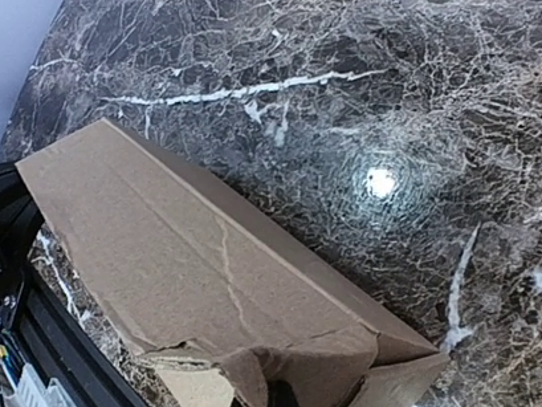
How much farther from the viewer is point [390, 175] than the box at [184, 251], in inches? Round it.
3
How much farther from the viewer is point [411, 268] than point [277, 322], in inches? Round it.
3
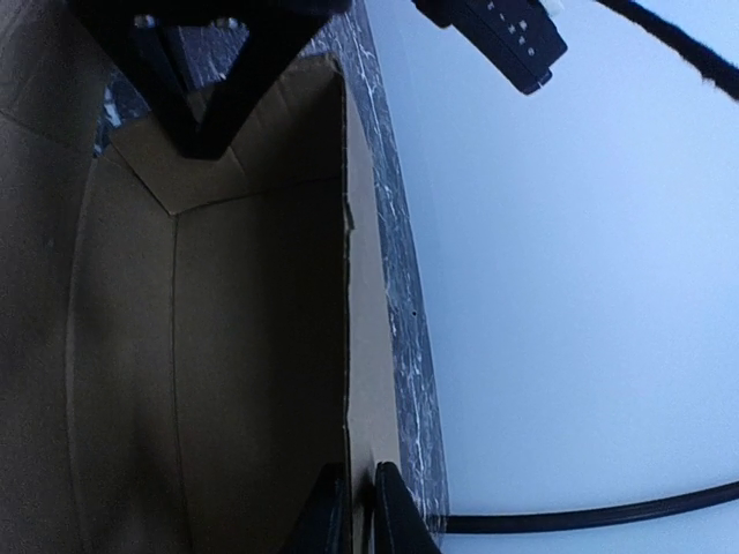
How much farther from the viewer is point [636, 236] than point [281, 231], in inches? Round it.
14
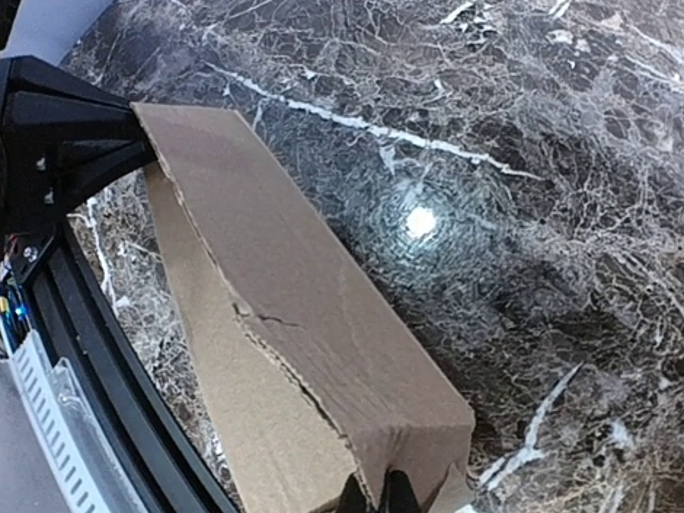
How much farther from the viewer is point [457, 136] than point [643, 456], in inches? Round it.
3
